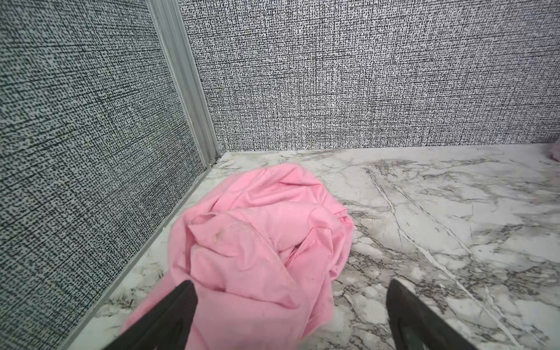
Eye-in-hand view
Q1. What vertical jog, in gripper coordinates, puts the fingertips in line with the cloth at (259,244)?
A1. 1.9 in down

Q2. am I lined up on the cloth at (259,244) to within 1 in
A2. no

